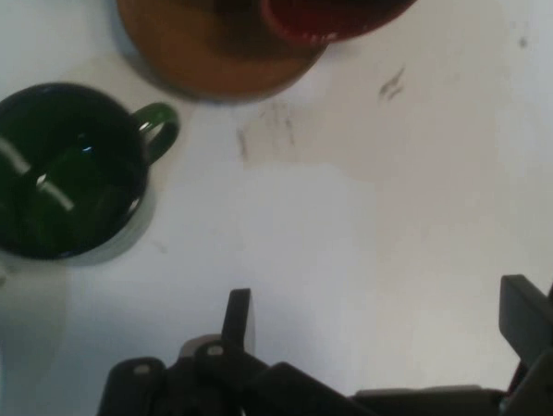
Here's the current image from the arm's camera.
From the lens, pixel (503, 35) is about 38.8 cm away.
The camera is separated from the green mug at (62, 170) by 32.8 cm.
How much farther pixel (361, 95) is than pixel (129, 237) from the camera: 5.3 cm.
